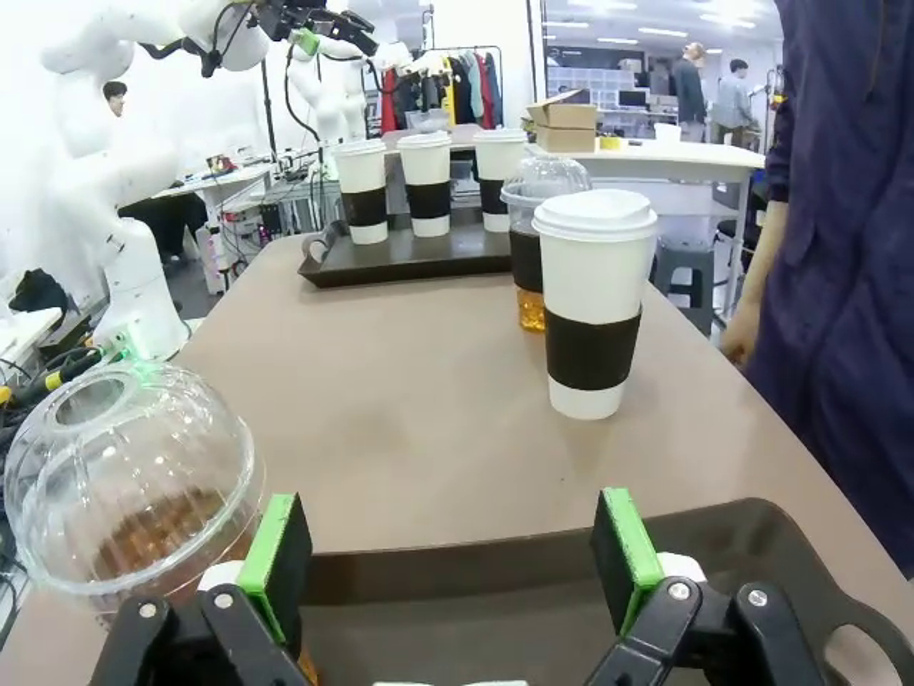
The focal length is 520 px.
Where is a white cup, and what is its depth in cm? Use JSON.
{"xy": [597, 235], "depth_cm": 31.8}
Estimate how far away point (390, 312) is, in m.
0.613
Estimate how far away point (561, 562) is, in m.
0.267
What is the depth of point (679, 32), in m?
5.008
